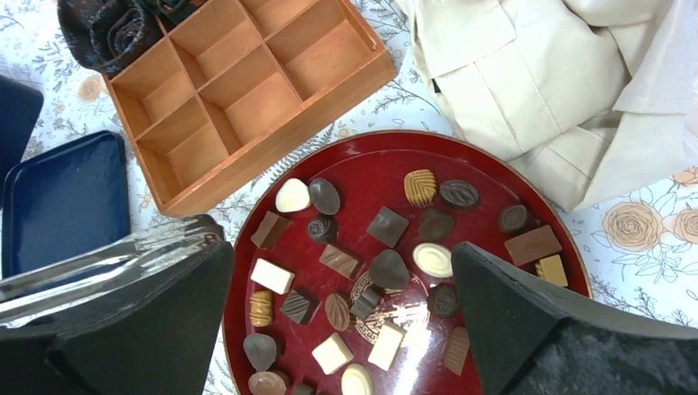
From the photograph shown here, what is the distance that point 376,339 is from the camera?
1.040 ft

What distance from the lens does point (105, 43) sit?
17.04 inches

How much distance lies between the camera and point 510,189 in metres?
0.317

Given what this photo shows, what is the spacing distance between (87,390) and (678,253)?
0.363 metres

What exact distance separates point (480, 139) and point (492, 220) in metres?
0.068

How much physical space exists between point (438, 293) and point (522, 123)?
0.153 m

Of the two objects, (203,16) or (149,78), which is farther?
(149,78)

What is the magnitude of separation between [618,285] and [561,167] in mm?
99

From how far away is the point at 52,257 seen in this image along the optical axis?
1.488 ft

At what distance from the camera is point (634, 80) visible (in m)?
0.237

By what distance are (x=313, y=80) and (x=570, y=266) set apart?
0.936 ft

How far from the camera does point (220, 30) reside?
433mm

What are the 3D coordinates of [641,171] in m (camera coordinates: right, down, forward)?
(0.200, -0.018, 0.265)

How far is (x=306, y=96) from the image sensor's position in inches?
15.51

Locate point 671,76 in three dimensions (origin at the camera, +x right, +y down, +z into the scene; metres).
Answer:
(0.196, -0.073, 0.236)

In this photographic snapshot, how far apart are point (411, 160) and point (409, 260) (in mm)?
88

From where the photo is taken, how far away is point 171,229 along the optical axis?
0.270 metres

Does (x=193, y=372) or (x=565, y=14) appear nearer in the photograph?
(x=193, y=372)

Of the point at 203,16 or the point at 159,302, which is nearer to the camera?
the point at 159,302

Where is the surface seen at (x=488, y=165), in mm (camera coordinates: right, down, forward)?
(115, -26, 319)

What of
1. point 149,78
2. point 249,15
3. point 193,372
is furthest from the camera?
point 149,78

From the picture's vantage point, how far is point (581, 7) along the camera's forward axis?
0.286 meters

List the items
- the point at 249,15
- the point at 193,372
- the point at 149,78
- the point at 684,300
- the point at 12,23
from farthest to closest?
the point at 12,23
the point at 149,78
the point at 249,15
the point at 684,300
the point at 193,372
